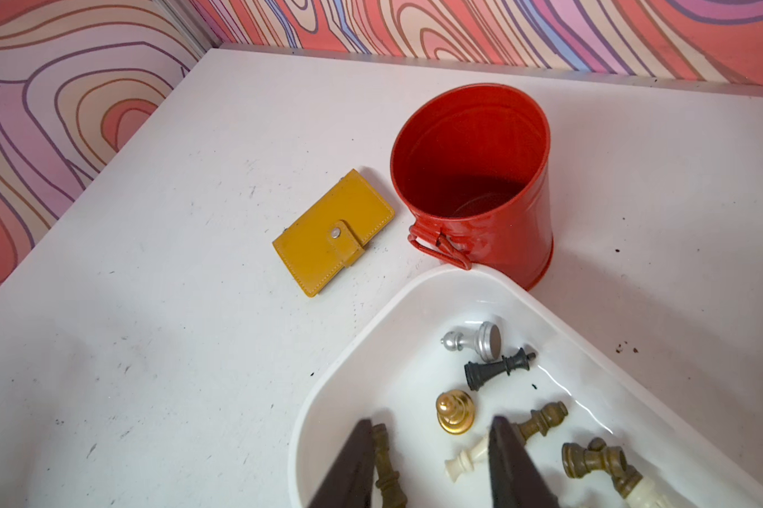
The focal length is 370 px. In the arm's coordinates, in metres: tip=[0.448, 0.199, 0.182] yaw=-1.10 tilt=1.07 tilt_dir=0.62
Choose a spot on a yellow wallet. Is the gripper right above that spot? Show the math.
Yellow wallet: pixel (320, 246)
Going straight down, the gripper lands at: (507, 470)
Gap right in the image ~ -0.154 m
Gap up in the image ~ 0.167 m
Image right, in the arm's axes = (cos(yaw), sin(yaw)) = (cos(-1.10), sin(-1.10)) = (0.454, -0.891)
Image up, in the arm's axes = (-sin(yaw), cos(yaw)) = (0.891, 0.454)
Move = gap right * image right + gap up * image up = -0.154 * (0.454, -0.891) + 0.167 * (0.891, 0.454) = (0.079, 0.213) m
New position = tip + move = (0.448, 0.199) + (0.079, 0.213) = (0.527, 0.412) m
Length of the move = sqrt(0.079**2 + 0.213**2) = 0.227 m
Lined up (within 0.02 m)? 0.227 >= 0.02, so no
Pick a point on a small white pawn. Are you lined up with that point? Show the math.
Small white pawn: pixel (469, 457)
Going straight down, the gripper lands at: (507, 470)
Gap right in the image ~ -0.021 m
Gap up in the image ~ 0.006 m
Image right, in the arm's axes = (cos(yaw), sin(yaw)) = (cos(-1.10), sin(-1.10)) = (0.454, -0.891)
Image up, in the arm's axes = (-sin(yaw), cos(yaw)) = (0.891, 0.454)
Move = gap right * image right + gap up * image up = -0.021 * (0.454, -0.891) + 0.006 * (0.891, 0.454) = (-0.004, 0.021) m
New position = tip + move = (0.448, 0.199) + (-0.004, 0.021) = (0.444, 0.220) m
Length of the move = sqrt((-0.004)**2 + 0.021**2) = 0.021 m
Lined up (within 0.02 m)? 0.021 >= 0.02, so no
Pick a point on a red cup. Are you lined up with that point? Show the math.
Red cup: pixel (469, 167)
Going straight down, the gripper lands at: (507, 470)
Gap right in the image ~ -0.003 m
Gap up in the image ~ 0.181 m
Image right, in the arm's axes = (cos(yaw), sin(yaw)) = (cos(-1.10), sin(-1.10)) = (0.454, -0.891)
Image up, in the arm's axes = (-sin(yaw), cos(yaw)) = (0.891, 0.454)
Move = gap right * image right + gap up * image up = -0.003 * (0.454, -0.891) + 0.181 * (0.891, 0.454) = (0.160, 0.085) m
New position = tip + move = (0.448, 0.199) + (0.160, 0.085) = (0.608, 0.284) m
Length of the move = sqrt(0.160**2 + 0.085**2) = 0.181 m
Lined up (within 0.02 m)? 0.181 >= 0.02, so no
